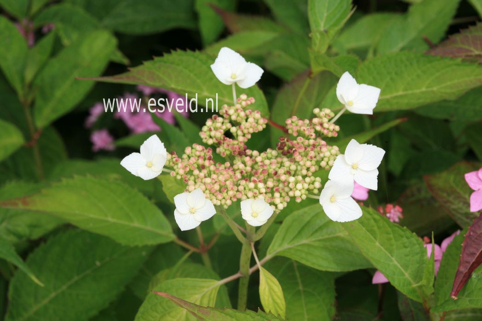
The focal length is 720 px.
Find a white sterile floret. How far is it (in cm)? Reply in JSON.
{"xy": [358, 165], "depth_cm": 30.9}
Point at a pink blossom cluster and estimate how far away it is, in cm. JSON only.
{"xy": [250, 163], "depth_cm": 31.6}
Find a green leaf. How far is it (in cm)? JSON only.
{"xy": [187, 79], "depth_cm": 37.7}
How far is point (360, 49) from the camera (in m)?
0.491
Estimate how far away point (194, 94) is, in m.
0.378
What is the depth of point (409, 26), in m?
0.455
